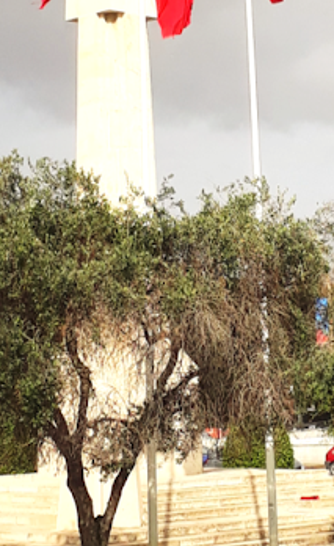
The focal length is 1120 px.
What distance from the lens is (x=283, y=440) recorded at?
33.3 meters

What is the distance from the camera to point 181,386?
1618cm

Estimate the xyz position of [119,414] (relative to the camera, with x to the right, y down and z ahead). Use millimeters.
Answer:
(-683, 2057, 16480)

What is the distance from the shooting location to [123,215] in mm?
15702

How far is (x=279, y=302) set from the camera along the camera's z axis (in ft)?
53.3

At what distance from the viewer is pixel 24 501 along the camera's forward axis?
970 inches

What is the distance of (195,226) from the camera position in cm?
1551

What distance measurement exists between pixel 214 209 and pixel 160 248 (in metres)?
1.01

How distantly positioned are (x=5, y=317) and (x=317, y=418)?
219 inches

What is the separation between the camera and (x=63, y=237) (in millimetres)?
15154

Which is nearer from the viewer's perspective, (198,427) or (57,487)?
(198,427)

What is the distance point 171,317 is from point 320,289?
263 cm

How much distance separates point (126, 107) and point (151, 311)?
8.50m

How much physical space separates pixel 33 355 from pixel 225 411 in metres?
3.21

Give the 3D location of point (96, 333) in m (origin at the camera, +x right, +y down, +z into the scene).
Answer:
(-0.93, 0.79, 14.88)

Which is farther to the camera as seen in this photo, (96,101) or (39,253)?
(96,101)

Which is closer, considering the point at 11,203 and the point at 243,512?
the point at 11,203

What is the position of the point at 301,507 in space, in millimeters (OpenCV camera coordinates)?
(2954, 5114, 24848)

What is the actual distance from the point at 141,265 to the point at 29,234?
5.18 feet

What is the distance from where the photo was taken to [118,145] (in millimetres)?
23032

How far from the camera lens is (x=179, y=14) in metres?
18.6
